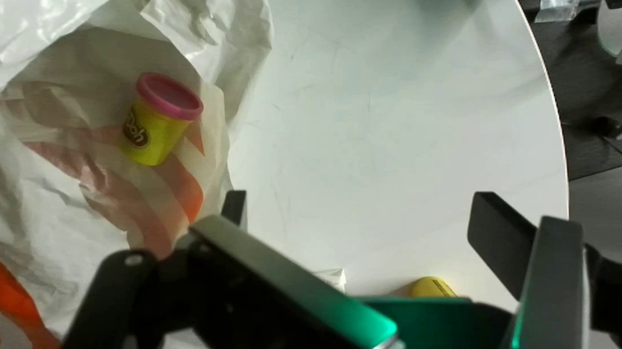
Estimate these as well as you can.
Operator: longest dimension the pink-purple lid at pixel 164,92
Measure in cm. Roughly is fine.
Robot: 5cm
